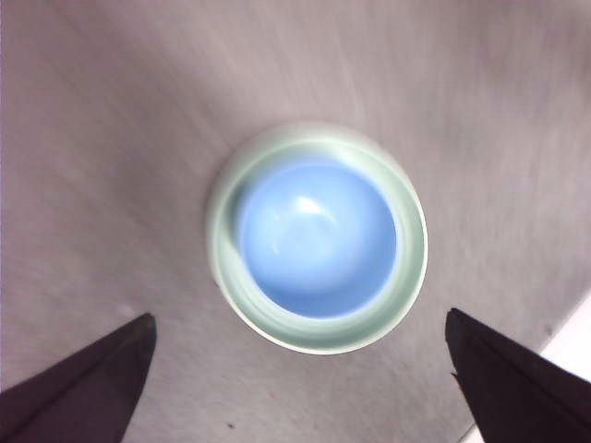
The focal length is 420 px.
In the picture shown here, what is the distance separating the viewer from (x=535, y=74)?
46.8 centimetres

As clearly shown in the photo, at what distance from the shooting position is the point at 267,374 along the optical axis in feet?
1.248

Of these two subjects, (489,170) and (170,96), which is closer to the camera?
(170,96)

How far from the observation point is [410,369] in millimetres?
398

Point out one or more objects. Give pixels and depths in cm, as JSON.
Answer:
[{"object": "bowl", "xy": [314, 237], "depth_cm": 39.8}]

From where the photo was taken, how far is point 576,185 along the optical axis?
45.2cm

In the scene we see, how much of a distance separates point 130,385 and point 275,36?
40.5 cm

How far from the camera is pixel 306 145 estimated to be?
1.373 feet

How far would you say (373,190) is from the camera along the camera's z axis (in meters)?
0.371

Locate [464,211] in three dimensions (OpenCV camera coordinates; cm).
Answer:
(16.6, -1.0, 43.2)

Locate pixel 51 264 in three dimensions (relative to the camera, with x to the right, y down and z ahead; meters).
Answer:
(-0.224, 0.038, 0.375)

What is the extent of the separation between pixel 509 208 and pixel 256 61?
0.303m

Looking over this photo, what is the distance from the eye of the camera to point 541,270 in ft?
1.414

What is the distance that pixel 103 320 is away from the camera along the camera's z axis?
37.2 cm

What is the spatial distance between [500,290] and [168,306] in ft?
1.056

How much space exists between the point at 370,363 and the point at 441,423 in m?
0.085

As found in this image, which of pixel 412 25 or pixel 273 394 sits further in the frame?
pixel 412 25

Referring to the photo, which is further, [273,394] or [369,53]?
[369,53]
